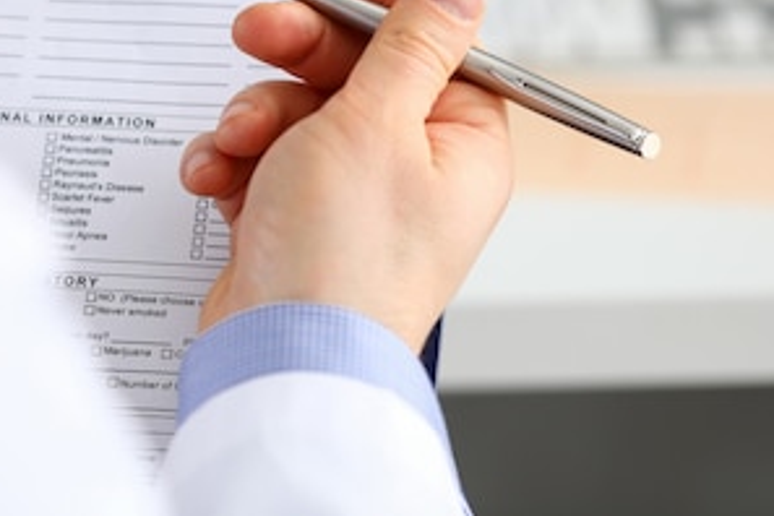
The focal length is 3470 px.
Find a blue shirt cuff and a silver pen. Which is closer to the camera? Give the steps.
Blue shirt cuff: at (306, 355), depth ~ 84.6 cm
Silver pen: at (470, 63), depth ~ 93.9 cm
Compare the depths: 84.6 < 93.9
Answer: blue shirt cuff
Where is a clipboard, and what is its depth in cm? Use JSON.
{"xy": [92, 118], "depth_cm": 96.0}
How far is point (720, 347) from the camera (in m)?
1.158
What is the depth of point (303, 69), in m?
0.950
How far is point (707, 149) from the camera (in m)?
1.244
